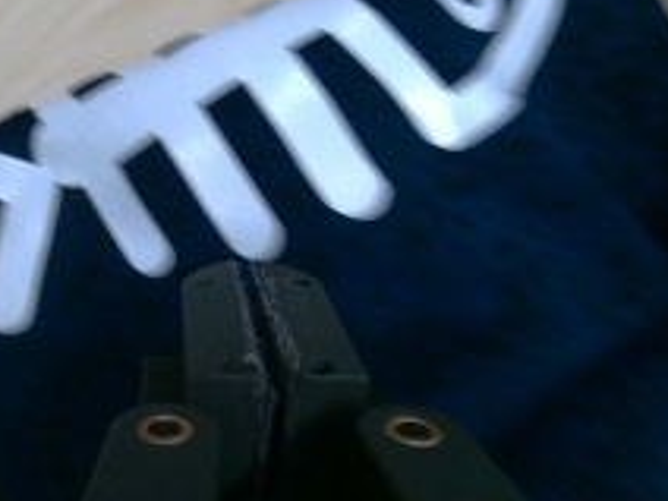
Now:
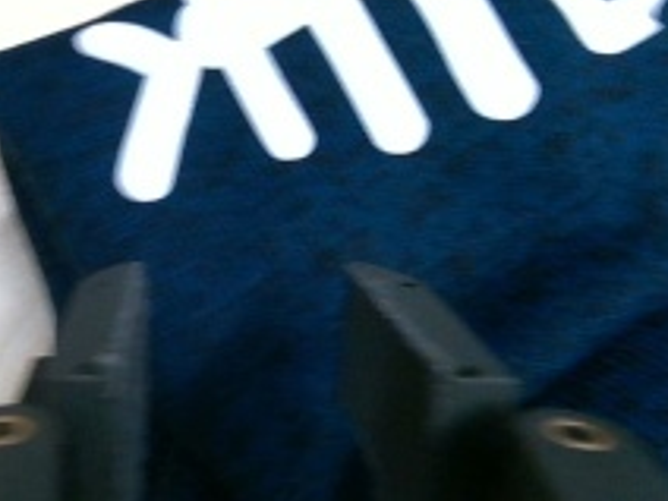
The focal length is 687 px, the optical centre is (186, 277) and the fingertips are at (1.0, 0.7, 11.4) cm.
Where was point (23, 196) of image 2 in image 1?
out of view
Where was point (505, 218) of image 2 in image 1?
[379, 313]
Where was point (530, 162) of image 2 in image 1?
[396, 256]
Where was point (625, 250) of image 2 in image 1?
[499, 337]
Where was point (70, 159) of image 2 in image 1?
out of view
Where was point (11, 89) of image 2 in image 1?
out of view
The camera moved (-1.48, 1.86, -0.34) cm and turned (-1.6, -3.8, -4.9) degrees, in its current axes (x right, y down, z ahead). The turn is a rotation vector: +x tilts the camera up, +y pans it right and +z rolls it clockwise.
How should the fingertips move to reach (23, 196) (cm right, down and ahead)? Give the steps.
In image 1: out of view, so can't triangulate
Depth by eye ≈ 15.4 cm
Right of the camera = (x - centre x) · depth / focal length = (23 - 186) · 15.4 / 687 = -3.7 cm
Down from the camera = (y - centre y) · depth / focal length = (196 - 277) · 15.4 / 687 = -1.8 cm
Offset = (right, down, depth) - fingertips = (-3.7, -1.8, 15.4) - (1.0, 0.7, 11.4) = (-4.7, -2.5, 4.0) cm
Between the fingers? no
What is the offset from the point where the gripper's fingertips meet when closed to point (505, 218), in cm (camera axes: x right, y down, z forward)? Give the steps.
In image 1: (379, 313)
Lens distortion: small
With the camera's turn undone = (379, 313) rotated by (1.6, 3.8, 4.9) degrees = (426, 313)
Disparity in y = 313 - 218 = 95 px
Pixels from centre = 313 - 277 = 36 px
Depth = (focal length · move down - pixels from centre · move ahead) / disparity = (687 · 1.86 - 36 · (-0.34)) / 95 = (1277.82 - (-12.24)) / 95 = 1290.06 / 95 = 13.6 cm
Right of the camera = (x - centre x) · depth / focal length = (505 - 186) · 13.6 / 687 = 6.3 cm
Down from the camera = (y - centre y) · depth / focal length = (218 - 277) · 13.6 / 687 = -1.2 cm
Offset = (right, down, depth) - fingertips = (6.3, -1.2, 13.6) - (1.0, 0.7, 11.4) = (5.3, -1.9, 2.2) cm
Between the fingers? no
